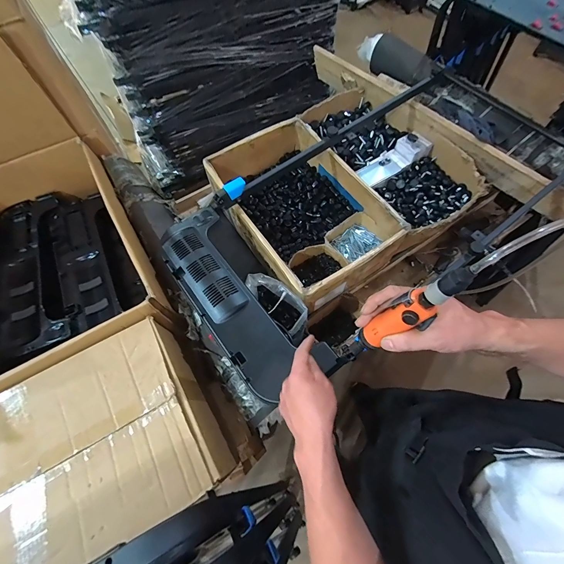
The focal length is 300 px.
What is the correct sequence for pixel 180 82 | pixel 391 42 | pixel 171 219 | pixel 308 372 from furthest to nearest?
pixel 180 82 > pixel 391 42 > pixel 171 219 > pixel 308 372

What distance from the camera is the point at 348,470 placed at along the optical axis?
4.142 feet

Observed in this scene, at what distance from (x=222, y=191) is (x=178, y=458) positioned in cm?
56.3

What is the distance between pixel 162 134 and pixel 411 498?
5.491 ft

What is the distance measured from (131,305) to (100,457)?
1.165 feet

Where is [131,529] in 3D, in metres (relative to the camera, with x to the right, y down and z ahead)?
(-0.236, 0.390, 0.466)

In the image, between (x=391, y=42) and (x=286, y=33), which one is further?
(x=286, y=33)

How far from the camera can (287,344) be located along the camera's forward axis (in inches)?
22.90

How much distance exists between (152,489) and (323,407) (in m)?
0.323

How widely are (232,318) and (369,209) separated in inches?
20.07

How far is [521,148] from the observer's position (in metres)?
0.872

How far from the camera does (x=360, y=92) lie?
107.3 centimetres

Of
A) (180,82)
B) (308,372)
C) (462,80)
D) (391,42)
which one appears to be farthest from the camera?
(180,82)

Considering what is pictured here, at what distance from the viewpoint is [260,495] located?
0.804m

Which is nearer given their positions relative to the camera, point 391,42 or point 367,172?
point 367,172

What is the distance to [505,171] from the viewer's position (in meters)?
0.865

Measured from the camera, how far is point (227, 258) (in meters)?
1.039

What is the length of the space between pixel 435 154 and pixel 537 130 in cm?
25.6

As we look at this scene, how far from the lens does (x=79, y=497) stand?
1.630 feet

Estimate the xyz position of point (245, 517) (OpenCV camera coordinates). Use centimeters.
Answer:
(-6.4, 41.1, 51.7)

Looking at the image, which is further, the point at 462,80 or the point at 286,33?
the point at 286,33

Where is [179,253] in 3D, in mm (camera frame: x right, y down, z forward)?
(-229, -64, 666)

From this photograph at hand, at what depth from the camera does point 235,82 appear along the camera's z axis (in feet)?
4.679
